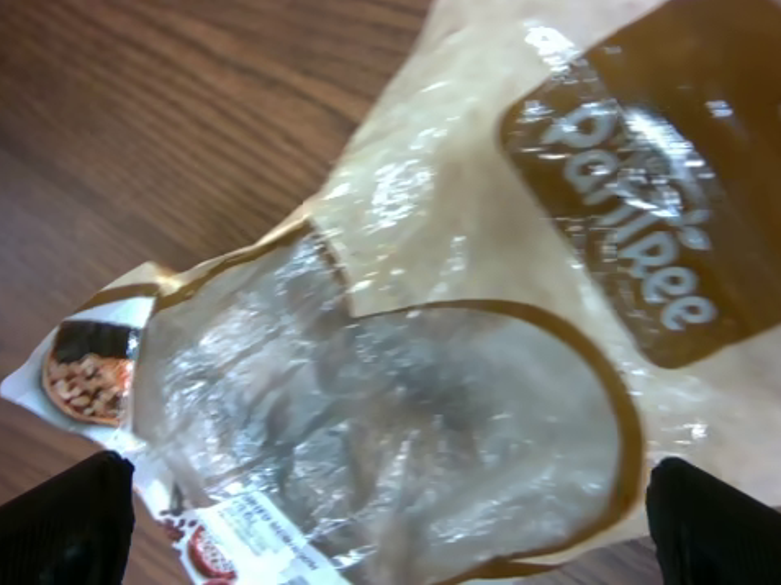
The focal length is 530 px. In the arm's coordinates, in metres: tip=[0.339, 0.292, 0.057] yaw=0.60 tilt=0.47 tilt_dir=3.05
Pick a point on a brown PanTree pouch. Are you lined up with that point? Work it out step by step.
Brown PanTree pouch: at (591, 281)
Going straight down, the gripper lands at: (460, 411)
Offset right in the image ~ 0.028 m
Offset up in the image ~ 0.033 m
Image right, in the arm's axes = (cos(yaw), sin(yaw)) = (cos(0.60), sin(0.60)) = (0.825, 0.565)
Image up, in the arm's axes = (-sin(yaw), cos(yaw)) = (-0.565, 0.825)
Move = offset right * image right + offset up * image up = 0.028 * (0.825, 0.565) + 0.033 * (-0.565, 0.825) = (0.004, 0.043) m
Goal = tip + move = (0.339, 0.292) + (0.004, 0.043) = (0.343, 0.335) m
Length of the move = sqrt(0.004**2 + 0.043**2) = 0.043 m
Lined up (within 0.02 m)? 0.043 >= 0.02, so no
